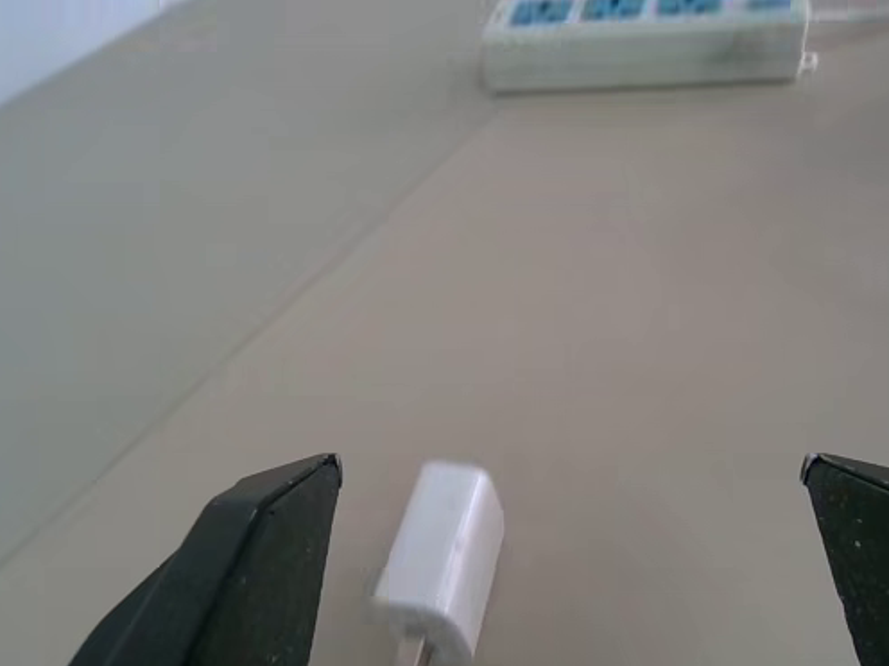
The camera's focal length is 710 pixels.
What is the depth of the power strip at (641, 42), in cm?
38.3
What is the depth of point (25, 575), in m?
0.249
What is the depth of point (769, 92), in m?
0.353
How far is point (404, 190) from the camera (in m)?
0.362
